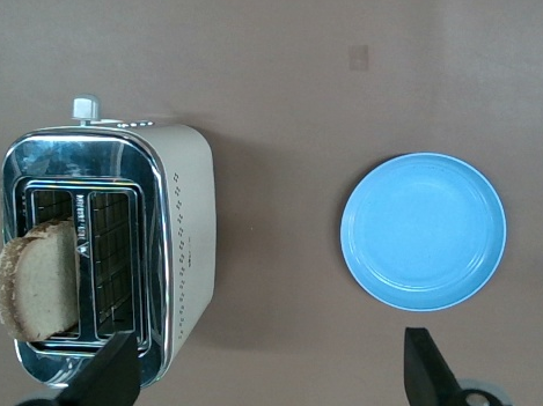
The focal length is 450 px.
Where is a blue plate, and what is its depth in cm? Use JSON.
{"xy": [424, 218], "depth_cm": 55.6}
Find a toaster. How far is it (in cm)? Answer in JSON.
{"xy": [133, 183], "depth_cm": 38.7}
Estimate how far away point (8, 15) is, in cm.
55.5
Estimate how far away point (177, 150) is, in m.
0.445
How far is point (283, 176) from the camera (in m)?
0.565
